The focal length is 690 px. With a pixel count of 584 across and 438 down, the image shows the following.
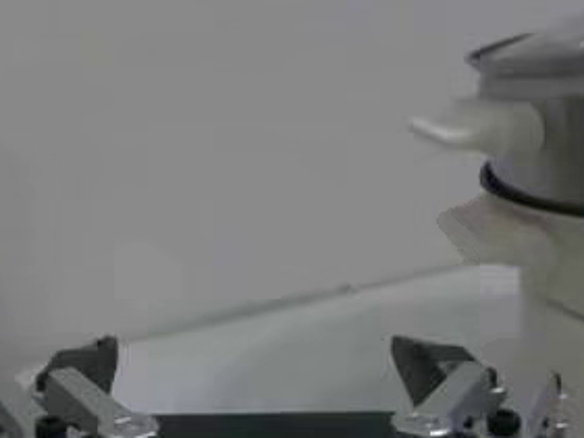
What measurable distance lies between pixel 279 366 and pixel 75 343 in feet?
0.77

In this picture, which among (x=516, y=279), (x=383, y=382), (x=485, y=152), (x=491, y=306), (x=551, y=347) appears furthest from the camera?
(x=516, y=279)

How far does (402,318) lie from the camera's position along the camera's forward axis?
0.62m

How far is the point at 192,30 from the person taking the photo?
24.40 inches

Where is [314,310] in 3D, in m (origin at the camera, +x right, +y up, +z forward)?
(0.020, -0.087, 0.668)

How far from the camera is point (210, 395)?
1.791 ft

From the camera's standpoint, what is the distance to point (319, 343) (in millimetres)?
602

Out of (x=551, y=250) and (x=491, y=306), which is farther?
(x=491, y=306)

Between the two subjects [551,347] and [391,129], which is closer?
[551,347]

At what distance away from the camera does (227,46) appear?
627 mm

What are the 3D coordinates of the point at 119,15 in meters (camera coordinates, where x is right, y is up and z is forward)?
(-0.159, 0.187, 0.609)

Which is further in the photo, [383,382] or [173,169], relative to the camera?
[173,169]

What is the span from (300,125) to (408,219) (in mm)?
143

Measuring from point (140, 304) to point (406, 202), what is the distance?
28.2 cm

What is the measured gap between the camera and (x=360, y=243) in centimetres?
69.1

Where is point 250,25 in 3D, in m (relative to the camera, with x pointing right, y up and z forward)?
(-0.040, 0.179, 0.625)

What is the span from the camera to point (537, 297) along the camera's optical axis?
382 mm

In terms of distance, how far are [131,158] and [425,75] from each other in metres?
0.29

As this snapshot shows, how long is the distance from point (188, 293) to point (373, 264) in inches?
7.37

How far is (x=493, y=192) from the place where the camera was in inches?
14.79

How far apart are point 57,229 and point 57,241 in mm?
13

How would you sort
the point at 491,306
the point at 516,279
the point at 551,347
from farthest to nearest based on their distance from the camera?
the point at 516,279, the point at 491,306, the point at 551,347

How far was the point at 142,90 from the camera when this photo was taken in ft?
2.06
